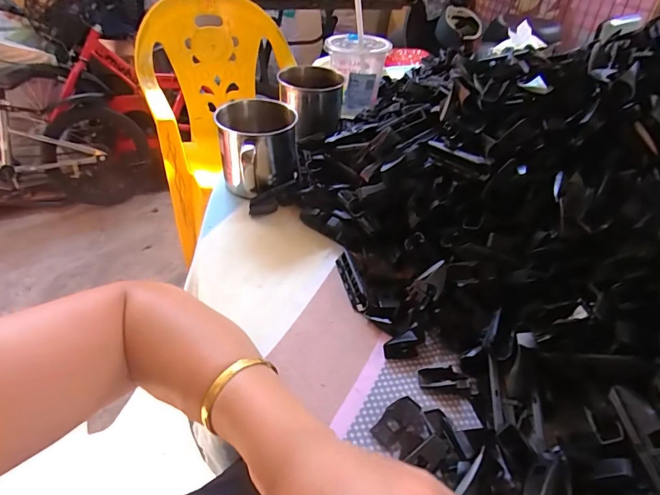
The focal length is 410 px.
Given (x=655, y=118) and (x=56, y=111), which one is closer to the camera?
(x=655, y=118)

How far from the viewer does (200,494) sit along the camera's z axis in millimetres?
484

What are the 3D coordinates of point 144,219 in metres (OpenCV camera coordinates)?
(-0.731, -0.111, 1.630)

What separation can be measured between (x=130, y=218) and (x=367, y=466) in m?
1.623

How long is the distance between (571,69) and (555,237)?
167mm

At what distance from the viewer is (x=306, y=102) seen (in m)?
0.556

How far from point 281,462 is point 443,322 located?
0.188 meters

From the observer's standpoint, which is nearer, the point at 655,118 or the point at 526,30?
the point at 655,118

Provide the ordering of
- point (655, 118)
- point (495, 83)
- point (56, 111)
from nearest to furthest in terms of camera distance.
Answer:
1. point (655, 118)
2. point (495, 83)
3. point (56, 111)

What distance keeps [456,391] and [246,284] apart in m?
0.211

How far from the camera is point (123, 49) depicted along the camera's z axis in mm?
1765

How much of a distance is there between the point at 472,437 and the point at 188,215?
1.165 metres

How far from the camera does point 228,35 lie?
4.478ft

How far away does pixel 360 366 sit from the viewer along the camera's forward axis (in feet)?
1.119

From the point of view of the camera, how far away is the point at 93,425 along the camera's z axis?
3.324 ft

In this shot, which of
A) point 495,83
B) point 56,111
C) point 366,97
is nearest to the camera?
point 495,83

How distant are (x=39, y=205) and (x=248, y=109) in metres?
1.452

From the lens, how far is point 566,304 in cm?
30.8

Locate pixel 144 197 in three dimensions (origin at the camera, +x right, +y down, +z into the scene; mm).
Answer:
(-768, -205, 1707)

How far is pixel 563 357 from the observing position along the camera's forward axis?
306mm

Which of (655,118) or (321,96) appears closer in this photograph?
(655,118)

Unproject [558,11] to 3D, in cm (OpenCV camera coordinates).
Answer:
(122.4, -126.5, 221.0)

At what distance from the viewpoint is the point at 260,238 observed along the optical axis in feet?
1.445
